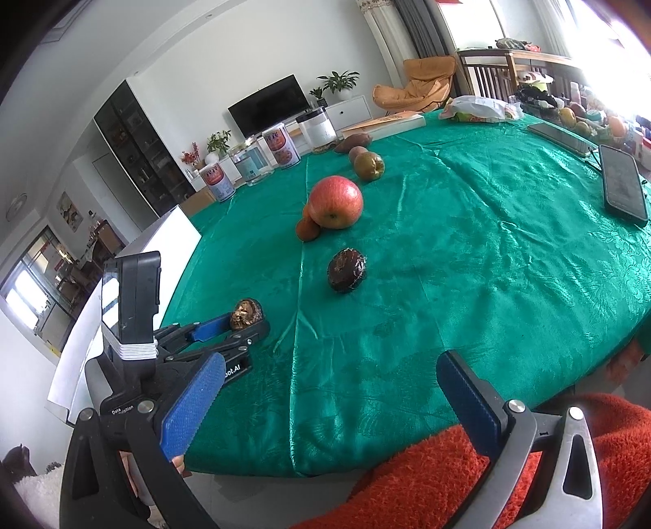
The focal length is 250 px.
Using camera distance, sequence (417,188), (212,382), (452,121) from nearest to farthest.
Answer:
(212,382)
(417,188)
(452,121)

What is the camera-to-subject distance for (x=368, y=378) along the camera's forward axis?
0.170 metres

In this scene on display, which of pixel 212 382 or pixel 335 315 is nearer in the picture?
pixel 212 382

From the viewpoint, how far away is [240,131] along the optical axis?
252.0 centimetres

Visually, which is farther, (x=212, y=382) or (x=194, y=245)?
(x=194, y=245)

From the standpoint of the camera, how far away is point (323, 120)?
1.778 ft

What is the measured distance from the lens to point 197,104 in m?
2.173

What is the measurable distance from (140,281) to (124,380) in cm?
5.8

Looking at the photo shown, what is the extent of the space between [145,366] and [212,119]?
3.286 m

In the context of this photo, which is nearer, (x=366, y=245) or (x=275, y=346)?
(x=275, y=346)

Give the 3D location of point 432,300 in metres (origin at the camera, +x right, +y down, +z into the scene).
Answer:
(0.084, 0.017, 0.191)

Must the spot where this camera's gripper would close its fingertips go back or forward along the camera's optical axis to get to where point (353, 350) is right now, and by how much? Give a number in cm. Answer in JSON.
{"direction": "forward", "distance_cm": 6.1}

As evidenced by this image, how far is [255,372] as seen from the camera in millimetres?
211

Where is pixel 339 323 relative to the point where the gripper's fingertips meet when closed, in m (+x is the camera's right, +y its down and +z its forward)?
(0.008, 0.001, 0.084)

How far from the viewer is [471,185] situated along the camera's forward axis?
0.269 m

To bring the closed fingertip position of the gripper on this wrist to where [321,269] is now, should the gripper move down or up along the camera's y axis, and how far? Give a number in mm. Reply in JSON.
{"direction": "up", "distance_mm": 47}

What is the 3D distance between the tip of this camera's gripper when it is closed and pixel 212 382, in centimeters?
6.3

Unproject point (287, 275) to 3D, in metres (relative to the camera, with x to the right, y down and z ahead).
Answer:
(-0.050, -0.006, 0.291)

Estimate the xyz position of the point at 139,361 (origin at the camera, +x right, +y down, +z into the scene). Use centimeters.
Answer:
(-10.8, 4.7, 10.7)

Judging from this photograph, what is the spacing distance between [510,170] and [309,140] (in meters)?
0.497

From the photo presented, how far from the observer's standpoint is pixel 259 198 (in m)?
0.530

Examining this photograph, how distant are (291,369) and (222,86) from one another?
3253mm

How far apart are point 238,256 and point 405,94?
222.9 centimetres

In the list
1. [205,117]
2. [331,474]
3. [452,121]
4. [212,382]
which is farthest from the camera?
[205,117]

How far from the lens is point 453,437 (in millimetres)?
105

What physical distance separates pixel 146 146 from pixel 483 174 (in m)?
3.662

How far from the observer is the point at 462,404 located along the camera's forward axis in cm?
7.8
